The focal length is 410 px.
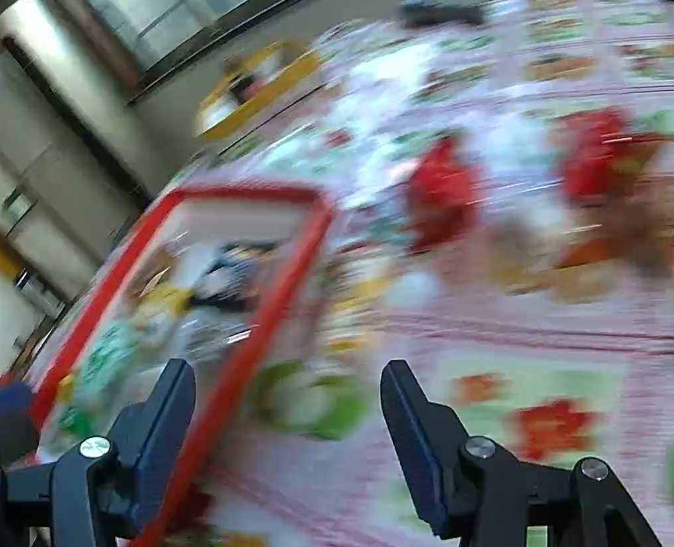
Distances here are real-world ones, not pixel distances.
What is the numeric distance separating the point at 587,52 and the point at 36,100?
2.300 m

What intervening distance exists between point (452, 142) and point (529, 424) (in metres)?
0.237

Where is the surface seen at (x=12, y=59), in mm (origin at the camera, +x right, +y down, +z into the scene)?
(-1483, -1008, 1262)

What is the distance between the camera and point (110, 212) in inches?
79.69

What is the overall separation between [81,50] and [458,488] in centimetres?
225.0

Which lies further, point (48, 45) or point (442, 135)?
point (48, 45)

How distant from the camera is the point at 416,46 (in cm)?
48.6

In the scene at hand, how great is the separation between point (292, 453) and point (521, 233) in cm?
17.8

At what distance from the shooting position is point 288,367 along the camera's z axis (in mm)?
243

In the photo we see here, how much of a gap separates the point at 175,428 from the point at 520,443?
0.137 metres

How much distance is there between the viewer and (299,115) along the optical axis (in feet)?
1.439

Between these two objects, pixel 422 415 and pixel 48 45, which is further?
pixel 48 45

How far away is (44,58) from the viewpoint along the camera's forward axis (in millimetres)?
1330

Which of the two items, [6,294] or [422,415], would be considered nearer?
[422,415]

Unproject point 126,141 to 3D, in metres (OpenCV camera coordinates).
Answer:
(-1.016, -0.648, 1.741)

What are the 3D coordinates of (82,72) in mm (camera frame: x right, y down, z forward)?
(-1195, -970, 1510)

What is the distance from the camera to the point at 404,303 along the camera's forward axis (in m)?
0.237

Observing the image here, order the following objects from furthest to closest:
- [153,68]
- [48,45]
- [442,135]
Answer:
[153,68]
[48,45]
[442,135]

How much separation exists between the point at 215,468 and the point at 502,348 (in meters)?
0.171

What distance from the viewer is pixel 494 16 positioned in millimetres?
476

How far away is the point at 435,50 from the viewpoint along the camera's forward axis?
47.0 centimetres

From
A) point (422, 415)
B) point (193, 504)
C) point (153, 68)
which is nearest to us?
point (422, 415)

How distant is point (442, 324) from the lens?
21.4 centimetres
